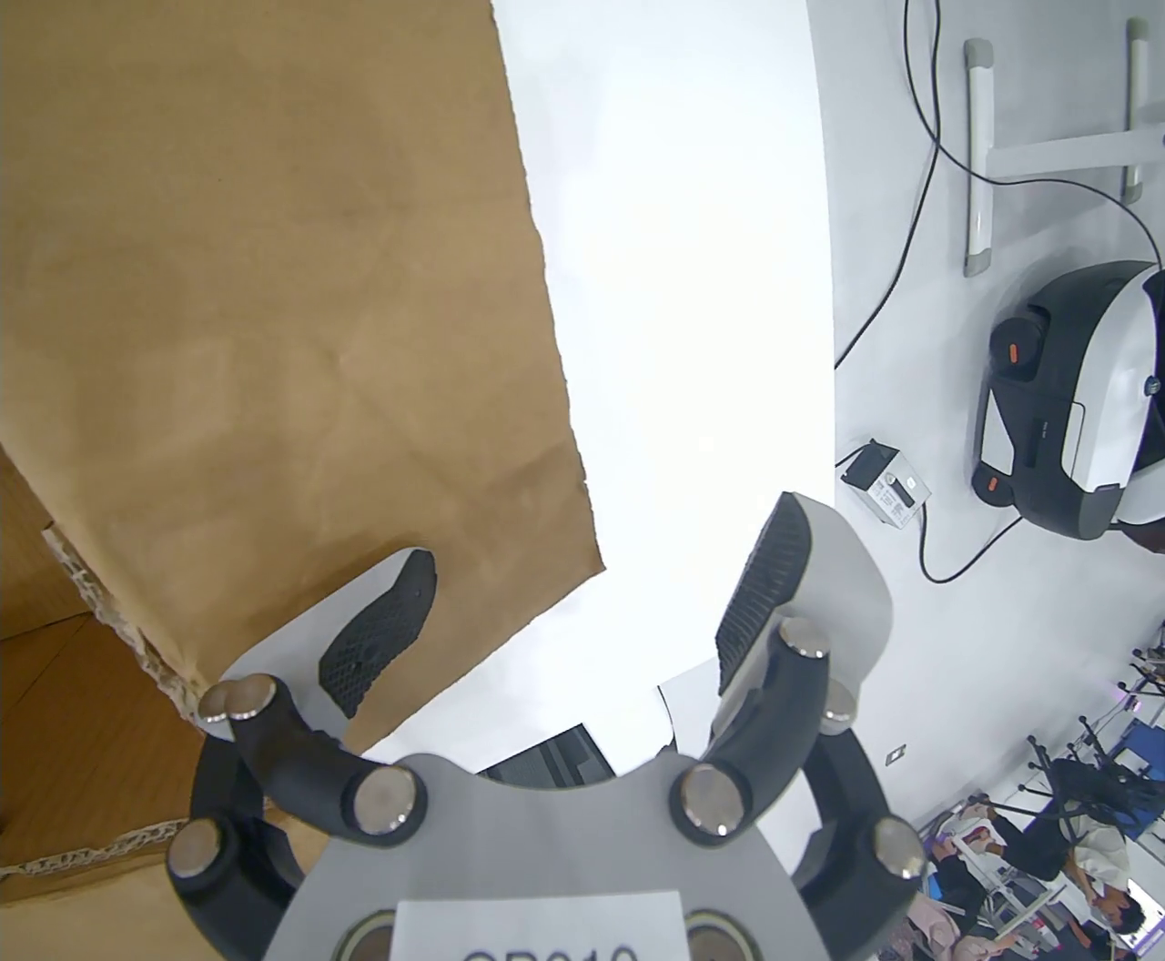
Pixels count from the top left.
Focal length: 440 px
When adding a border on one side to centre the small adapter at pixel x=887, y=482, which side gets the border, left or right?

right

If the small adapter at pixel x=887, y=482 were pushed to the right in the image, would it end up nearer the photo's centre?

no

